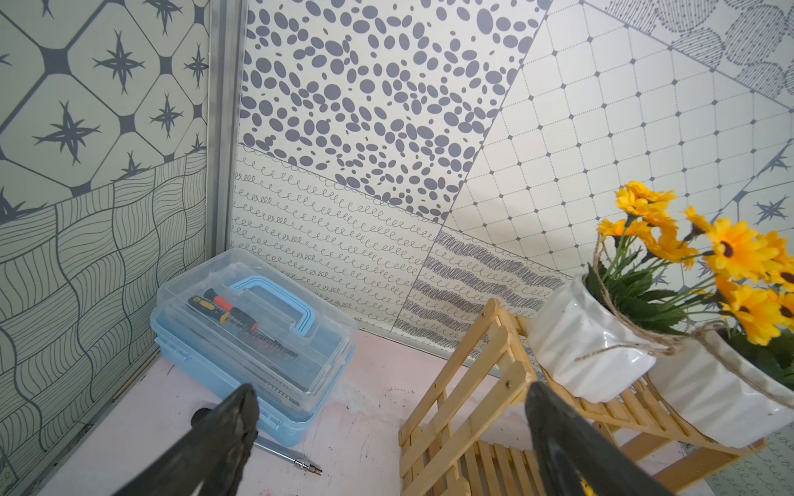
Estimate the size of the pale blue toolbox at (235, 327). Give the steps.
Real size ≈ 26.1 cm
Endpoints: (167, 283), (330, 390)
Size in the image = √((330 - 167)² + (390 - 283)²) = 195 px
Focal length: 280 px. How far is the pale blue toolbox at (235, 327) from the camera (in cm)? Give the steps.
Depth = focal length × real size / size in the image = 280 × 26.1 / 195 = 37.5 cm
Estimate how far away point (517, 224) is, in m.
0.497
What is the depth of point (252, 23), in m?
0.394
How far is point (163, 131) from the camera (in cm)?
35.0
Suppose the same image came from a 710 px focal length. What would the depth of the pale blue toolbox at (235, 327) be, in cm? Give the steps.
Depth = focal length × real size / size in the image = 710 × 26.1 / 195 = 95.0 cm
